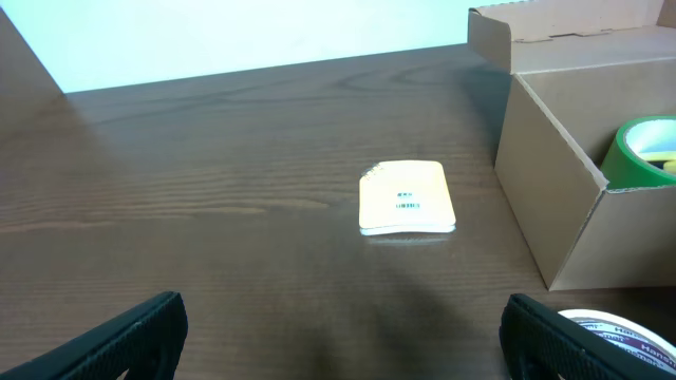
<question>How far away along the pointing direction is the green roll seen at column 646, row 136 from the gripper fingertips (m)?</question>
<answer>0.203 metres</answer>
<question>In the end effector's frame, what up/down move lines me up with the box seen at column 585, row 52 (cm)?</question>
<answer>5.0 centimetres up</answer>
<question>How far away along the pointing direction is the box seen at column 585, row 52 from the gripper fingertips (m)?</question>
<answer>0.254 metres</answer>
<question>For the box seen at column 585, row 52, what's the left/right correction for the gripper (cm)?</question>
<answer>21.7 centimetres to the right</answer>
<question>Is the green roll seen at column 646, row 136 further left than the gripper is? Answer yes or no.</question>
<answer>no</answer>
